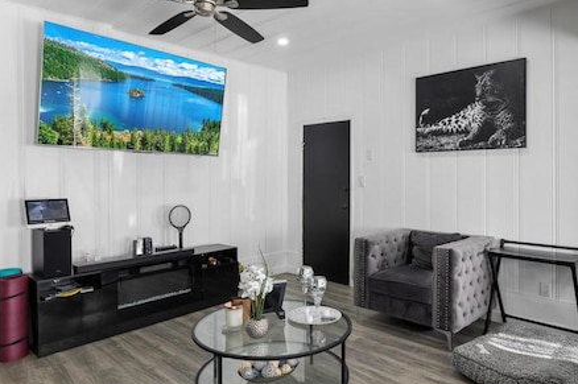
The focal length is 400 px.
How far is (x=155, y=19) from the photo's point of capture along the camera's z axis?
3843mm

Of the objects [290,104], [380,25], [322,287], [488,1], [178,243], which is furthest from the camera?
[290,104]

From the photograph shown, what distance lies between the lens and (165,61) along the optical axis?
4040 millimetres

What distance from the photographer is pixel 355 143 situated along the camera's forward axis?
15.9ft

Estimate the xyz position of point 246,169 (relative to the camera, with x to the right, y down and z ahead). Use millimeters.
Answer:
(-543, -290, 5274)

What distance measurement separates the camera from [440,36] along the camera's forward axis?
403 centimetres

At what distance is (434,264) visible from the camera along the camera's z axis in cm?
306

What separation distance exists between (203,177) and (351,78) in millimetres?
2147

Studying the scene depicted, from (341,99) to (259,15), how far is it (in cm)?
170

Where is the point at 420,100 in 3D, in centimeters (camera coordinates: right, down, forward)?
(140, -96, 418)

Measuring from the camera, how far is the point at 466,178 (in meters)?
3.85

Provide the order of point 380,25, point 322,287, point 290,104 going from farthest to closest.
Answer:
point 290,104
point 380,25
point 322,287

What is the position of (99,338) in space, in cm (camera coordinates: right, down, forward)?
(-158, 123, 348)

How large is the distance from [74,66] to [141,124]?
74 centimetres

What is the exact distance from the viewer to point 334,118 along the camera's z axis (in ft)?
16.7

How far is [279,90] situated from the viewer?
564 centimetres

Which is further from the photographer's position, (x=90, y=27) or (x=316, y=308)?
(x=90, y=27)

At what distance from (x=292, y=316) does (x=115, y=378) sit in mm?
1312

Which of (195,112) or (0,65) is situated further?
(195,112)

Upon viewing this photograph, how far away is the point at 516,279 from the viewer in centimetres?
355

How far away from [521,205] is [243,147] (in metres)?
3.27

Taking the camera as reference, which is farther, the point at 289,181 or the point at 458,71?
the point at 289,181

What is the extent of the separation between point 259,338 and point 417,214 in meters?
2.57
